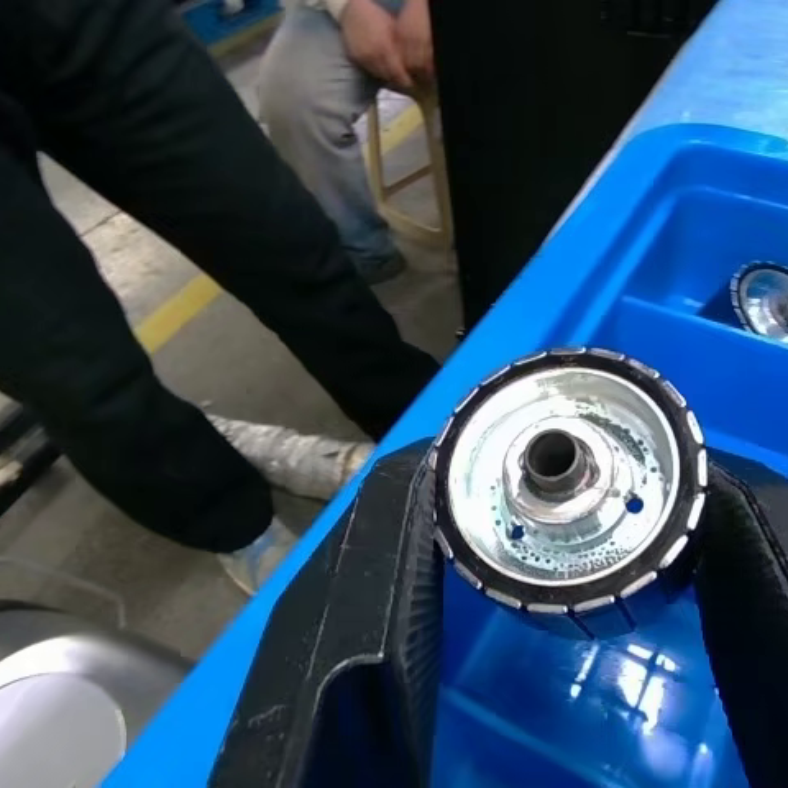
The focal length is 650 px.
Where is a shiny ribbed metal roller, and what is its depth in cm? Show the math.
Position in the image: (570, 460)
Endpoints: (435, 493), (705, 493)
Size in pixels = 705 − 435 = 270 px
Actual size ≈ 3.5 cm
Depth = focal length × actual size ÷ size in pixels = 650 × 3.5 ÷ 270 = 8.4 cm
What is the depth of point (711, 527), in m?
0.083
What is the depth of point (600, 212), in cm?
15.7
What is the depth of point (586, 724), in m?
0.128
